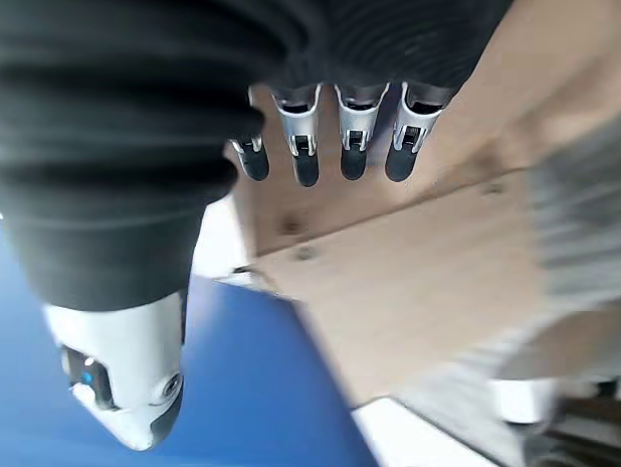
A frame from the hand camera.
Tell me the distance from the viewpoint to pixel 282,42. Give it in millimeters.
Approximately 62 millimeters.
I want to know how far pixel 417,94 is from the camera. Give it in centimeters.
Approximately 13.0 centimeters.
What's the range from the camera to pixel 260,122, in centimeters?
Approximately 7.4 centimeters.
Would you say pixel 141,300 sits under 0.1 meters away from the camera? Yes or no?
Yes.
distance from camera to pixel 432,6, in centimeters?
Approximately 6.9 centimeters.
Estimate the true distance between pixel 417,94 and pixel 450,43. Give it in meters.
Approximately 0.054 meters.
